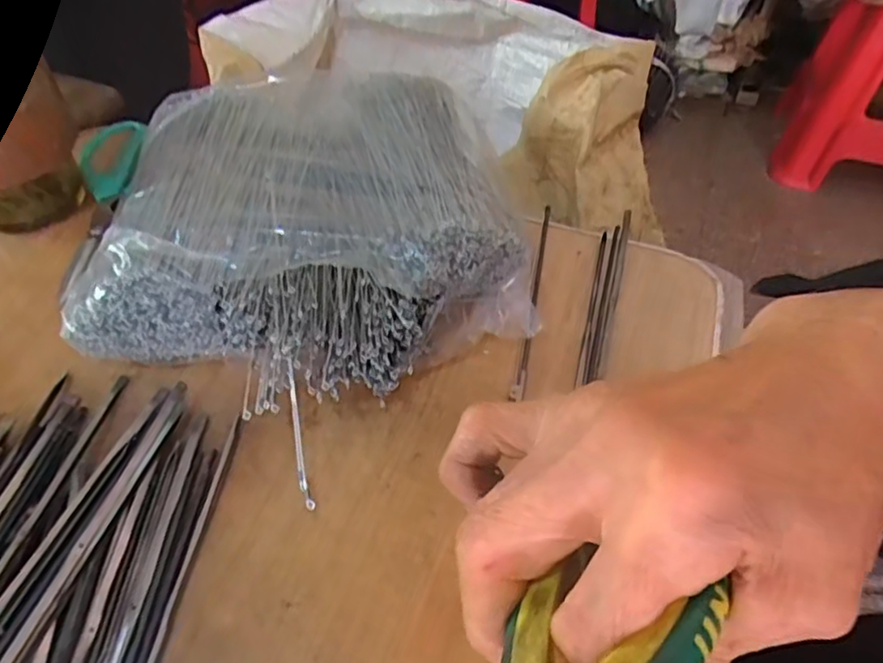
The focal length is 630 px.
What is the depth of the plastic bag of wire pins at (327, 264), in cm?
35.4
